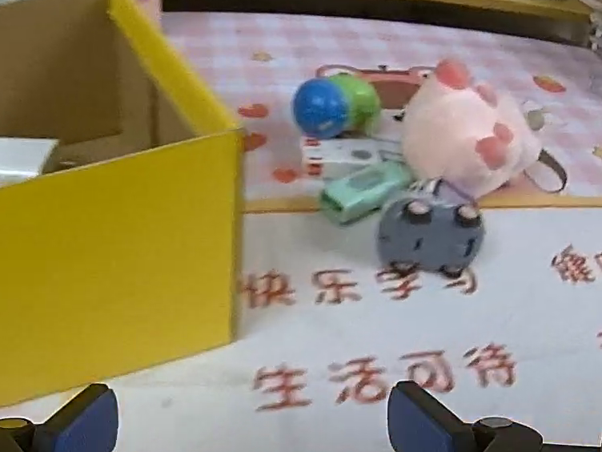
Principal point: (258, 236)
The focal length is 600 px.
1. Tell me the x, y and z of the grey toy car as seen from the camera, in m, with x right, y up, z backward.
(0.092, 0.007, -0.311)
2. x, y, z in m of the pink plush pig relative to the camera (x right, y up, z backward)?
(0.128, 0.063, -0.334)
3. xyz of the blue-green capsule relative to the camera, in m, axes x right, y up, z backward.
(0.051, 0.096, -0.383)
4. Determine the vector, in m, from the camera's origin to the mint-green toy, with components along x right, y up, z backward.
(0.065, 0.035, -0.354)
